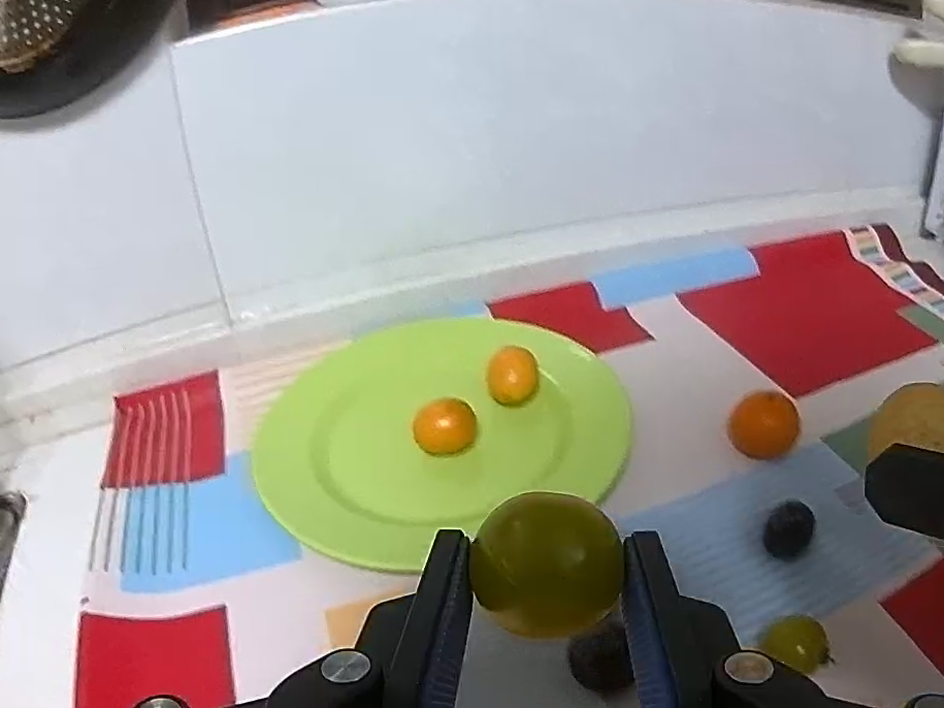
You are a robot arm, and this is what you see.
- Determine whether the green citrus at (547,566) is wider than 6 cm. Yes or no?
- no
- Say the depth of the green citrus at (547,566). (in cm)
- around 10.5 cm
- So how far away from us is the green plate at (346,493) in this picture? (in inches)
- around 12.9 in
